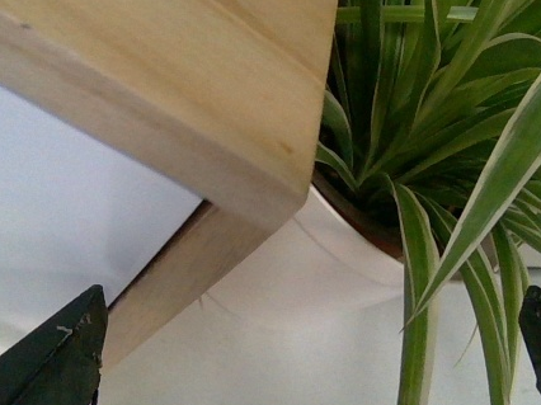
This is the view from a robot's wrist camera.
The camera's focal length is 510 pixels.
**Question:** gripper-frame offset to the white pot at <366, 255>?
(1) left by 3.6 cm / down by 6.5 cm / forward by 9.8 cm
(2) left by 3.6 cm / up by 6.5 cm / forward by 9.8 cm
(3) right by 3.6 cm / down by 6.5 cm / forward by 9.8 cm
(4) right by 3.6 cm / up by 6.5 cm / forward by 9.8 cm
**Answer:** (3) right by 3.6 cm / down by 6.5 cm / forward by 9.8 cm

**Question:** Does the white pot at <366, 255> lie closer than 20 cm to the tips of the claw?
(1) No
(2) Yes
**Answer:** (2) Yes

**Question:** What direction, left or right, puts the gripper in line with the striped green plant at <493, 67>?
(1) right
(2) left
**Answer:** (1) right

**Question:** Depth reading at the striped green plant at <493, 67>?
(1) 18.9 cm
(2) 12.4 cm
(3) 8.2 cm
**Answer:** (1) 18.9 cm

